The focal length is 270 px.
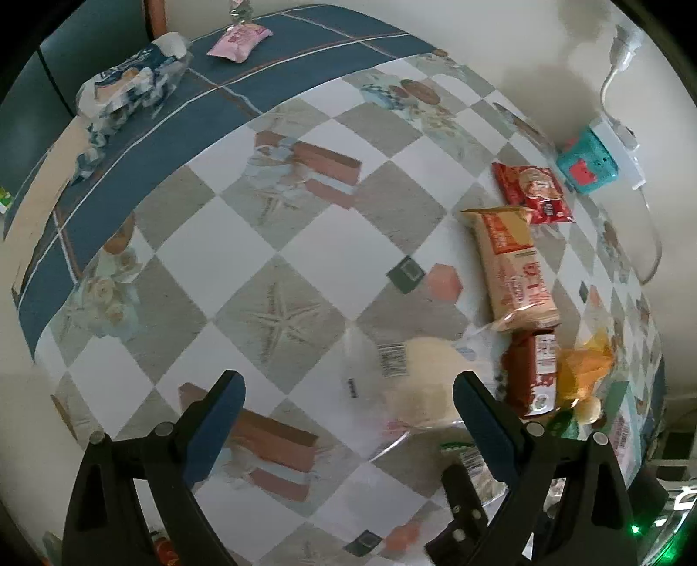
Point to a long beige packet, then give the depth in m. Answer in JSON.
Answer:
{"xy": [514, 261], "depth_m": 0.166}

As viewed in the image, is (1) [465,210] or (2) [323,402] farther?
(1) [465,210]

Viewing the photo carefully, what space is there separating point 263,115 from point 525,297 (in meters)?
0.261

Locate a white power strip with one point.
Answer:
(623, 144)

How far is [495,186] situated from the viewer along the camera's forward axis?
22.3 cm

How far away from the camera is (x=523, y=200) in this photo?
20.7cm

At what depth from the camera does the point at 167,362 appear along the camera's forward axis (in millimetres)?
139

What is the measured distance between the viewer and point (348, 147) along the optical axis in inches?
7.71

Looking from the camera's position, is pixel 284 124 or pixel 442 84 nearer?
pixel 284 124

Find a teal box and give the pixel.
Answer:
[587, 160]

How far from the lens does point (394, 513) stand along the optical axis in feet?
0.474

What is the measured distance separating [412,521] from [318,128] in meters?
0.325

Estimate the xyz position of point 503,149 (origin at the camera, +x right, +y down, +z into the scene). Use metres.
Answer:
(0.187, -0.180, 0.244)

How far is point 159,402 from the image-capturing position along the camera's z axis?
13.2 cm

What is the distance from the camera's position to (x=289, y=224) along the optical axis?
0.567ft

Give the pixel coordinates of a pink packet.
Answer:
(239, 42)

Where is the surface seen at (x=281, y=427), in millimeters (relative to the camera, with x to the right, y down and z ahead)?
(-40, 78, 146)

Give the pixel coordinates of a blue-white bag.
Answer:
(130, 82)

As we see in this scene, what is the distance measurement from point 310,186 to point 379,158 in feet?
0.217

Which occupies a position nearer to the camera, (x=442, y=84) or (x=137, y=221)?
(x=137, y=221)

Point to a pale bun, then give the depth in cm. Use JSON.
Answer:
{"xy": [417, 383], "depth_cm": 13.3}

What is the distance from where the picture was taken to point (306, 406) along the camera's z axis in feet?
0.497

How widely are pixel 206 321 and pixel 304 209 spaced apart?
9.9cm
